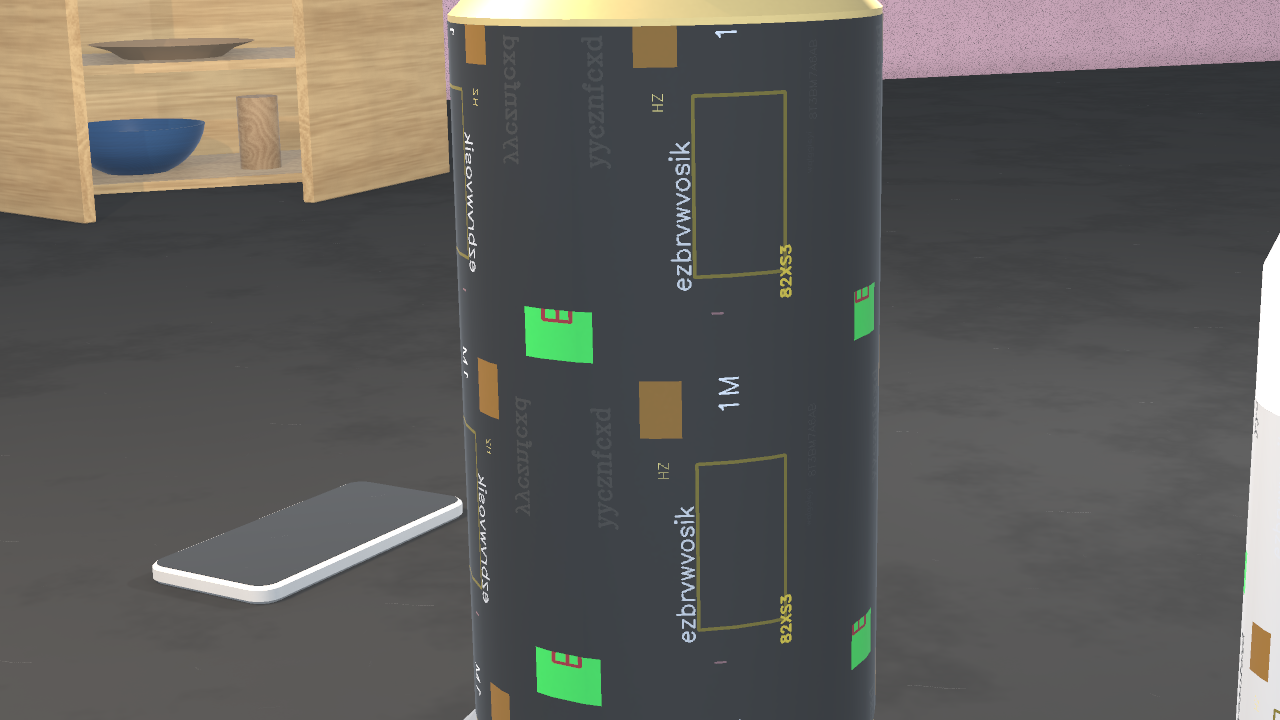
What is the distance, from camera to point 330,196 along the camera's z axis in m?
2.018

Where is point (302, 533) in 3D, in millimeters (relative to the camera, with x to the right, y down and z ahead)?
(-157, 81, 847)

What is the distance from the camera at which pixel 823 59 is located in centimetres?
25.5

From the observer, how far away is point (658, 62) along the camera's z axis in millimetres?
247

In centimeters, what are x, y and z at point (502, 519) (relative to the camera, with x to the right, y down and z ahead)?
(-2.1, 2.4, 27.5)

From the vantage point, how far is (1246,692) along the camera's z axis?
1.643ft

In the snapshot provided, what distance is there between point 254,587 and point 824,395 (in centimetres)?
55.4

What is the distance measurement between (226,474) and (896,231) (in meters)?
0.914

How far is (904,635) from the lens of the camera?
2.400ft

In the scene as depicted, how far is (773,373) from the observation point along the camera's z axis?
0.260 meters

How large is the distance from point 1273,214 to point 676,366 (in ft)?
5.477

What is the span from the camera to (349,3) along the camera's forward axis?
2021 millimetres

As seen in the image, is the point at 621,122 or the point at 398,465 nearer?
the point at 621,122

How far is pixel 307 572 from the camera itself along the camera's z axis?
79.7cm

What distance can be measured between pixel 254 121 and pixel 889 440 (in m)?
1.384

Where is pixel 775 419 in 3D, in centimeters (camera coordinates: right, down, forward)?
(1.9, 0.9, 26.2)

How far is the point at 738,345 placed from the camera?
0.257m

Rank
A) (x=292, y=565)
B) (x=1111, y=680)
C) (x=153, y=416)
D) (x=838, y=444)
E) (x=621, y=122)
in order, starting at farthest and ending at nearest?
(x=153, y=416), (x=292, y=565), (x=1111, y=680), (x=838, y=444), (x=621, y=122)

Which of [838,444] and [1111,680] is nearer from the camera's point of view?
[838,444]

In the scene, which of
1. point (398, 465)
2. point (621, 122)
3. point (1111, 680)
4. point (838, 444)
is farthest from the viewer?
point (398, 465)

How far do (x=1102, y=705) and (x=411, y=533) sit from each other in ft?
1.121

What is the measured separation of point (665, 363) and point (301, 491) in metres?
0.711
